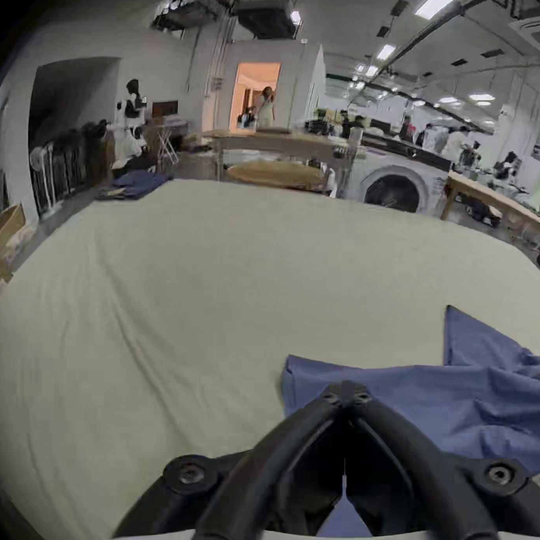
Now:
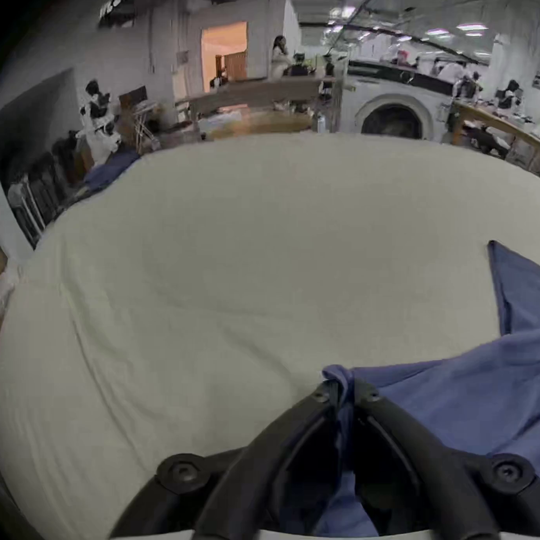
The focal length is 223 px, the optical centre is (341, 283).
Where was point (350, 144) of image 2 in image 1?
[352, 210]
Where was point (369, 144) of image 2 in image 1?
[367, 212]
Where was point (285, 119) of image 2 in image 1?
[299, 168]
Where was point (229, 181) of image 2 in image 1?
[255, 228]
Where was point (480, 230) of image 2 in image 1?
[445, 295]
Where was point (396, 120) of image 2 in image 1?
[398, 187]
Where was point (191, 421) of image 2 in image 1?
[219, 396]
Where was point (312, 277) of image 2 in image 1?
[315, 315]
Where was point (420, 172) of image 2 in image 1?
[405, 244]
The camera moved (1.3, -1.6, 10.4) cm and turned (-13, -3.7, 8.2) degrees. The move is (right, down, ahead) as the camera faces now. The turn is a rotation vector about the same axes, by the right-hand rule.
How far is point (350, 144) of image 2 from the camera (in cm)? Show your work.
Same point in image 1: (352, 210)
Lens distortion: too large to triangulate
Estimated depth ≈ 52.7 cm
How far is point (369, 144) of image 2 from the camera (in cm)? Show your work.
Same point in image 1: (367, 212)
Lens distortion: too large to triangulate
Estimated depth ≈ 54.0 cm
